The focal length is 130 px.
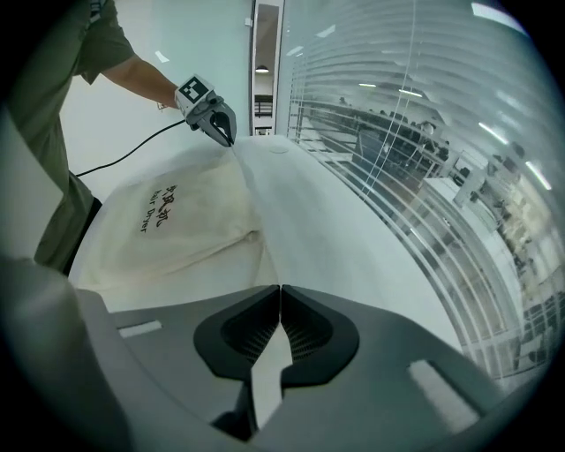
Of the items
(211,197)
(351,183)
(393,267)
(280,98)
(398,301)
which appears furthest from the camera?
(280,98)

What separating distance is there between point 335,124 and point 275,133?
0.40 meters

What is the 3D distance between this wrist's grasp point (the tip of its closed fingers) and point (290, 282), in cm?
3.6

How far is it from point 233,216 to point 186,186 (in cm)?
13.2

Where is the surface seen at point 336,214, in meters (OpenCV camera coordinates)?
(0.090, -0.014, 0.215)

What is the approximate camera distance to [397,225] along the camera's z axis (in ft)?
0.59

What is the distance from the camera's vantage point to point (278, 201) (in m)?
0.23

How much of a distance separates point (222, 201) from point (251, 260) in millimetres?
115

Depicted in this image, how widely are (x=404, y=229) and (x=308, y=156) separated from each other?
1.024 ft

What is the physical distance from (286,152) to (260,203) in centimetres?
25.4

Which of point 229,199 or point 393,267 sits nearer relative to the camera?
point 393,267

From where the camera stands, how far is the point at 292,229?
7.32 inches

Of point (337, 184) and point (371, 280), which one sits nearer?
point (371, 280)

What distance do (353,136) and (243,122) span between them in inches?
56.16

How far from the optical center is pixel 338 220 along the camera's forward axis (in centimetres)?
20.6

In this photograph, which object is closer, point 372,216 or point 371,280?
point 371,280

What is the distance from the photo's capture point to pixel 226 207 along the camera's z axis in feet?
0.65

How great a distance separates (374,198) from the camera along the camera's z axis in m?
0.22

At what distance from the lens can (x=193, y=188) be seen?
21.8 cm

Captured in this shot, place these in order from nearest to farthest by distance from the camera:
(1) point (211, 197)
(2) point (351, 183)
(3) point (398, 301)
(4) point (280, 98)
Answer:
1. (3) point (398, 301)
2. (1) point (211, 197)
3. (2) point (351, 183)
4. (4) point (280, 98)

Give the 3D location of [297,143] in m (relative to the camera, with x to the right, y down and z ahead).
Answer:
(0.051, -0.280, 0.429)

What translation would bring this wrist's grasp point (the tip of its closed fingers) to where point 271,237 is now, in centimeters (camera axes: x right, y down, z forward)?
(-0.9, -3.3, 6.7)

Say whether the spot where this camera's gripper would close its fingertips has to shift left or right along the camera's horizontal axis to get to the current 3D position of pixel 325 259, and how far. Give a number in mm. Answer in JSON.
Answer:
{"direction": "right", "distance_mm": 59}

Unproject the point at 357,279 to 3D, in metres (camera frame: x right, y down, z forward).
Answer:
(0.089, 0.069, 0.143)

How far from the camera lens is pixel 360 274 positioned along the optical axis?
14.6cm

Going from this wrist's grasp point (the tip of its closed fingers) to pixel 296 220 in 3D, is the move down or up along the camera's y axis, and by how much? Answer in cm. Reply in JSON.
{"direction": "up", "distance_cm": 5.6}

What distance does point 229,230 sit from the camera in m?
0.17
